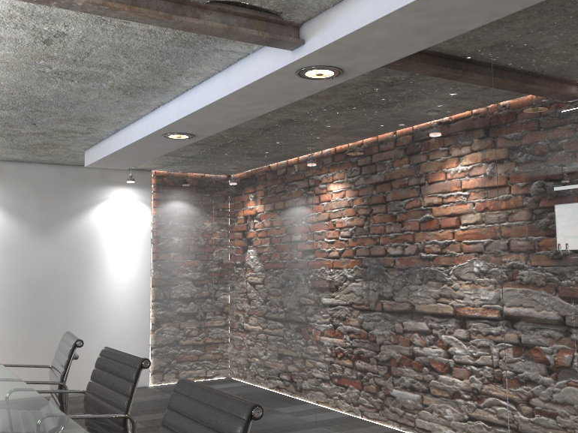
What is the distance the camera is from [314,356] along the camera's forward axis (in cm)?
415

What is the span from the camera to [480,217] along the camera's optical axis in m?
3.04

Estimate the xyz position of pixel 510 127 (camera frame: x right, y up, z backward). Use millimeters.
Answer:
(965, 387, -2903)

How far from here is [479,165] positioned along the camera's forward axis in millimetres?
3049

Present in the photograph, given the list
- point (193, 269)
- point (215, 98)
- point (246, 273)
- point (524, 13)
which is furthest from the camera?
point (193, 269)

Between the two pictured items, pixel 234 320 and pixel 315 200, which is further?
pixel 234 320

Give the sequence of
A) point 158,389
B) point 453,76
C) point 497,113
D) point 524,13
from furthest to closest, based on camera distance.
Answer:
point 158,389 → point 453,76 → point 497,113 → point 524,13

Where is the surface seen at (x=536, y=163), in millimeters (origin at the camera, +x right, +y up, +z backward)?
(1033, 220, -2784)

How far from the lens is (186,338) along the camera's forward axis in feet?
19.3

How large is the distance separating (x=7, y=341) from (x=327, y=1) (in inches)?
189

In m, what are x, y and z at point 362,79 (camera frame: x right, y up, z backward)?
(0.39, 0.73, -3.52)

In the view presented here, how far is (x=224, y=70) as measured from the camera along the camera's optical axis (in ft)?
10.9

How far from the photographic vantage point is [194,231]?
228 inches

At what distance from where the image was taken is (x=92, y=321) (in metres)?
6.37

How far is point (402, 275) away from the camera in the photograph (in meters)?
3.48

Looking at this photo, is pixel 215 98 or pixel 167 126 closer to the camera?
pixel 215 98

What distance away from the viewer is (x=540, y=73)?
2.77 m

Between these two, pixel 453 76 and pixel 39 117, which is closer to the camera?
pixel 453 76

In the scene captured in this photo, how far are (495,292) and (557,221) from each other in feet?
1.46

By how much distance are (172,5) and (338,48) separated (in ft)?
2.14

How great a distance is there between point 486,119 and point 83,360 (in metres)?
4.69

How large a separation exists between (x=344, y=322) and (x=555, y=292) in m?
1.45

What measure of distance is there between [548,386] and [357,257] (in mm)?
1348
